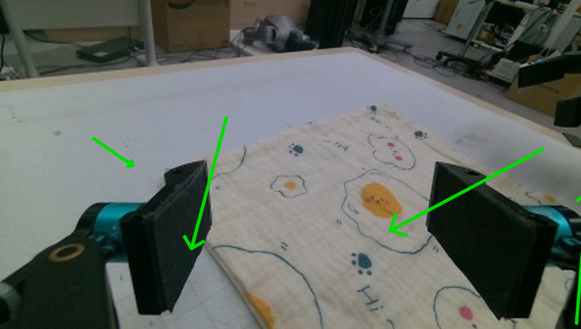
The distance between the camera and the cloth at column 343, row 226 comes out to 212 mm.
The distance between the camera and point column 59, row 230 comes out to 173 mm.
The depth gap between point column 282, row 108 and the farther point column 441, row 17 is 4701 mm.
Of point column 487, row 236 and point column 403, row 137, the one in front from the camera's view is point column 487, row 236.
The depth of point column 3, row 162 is 209 mm.
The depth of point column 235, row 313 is 152 mm.
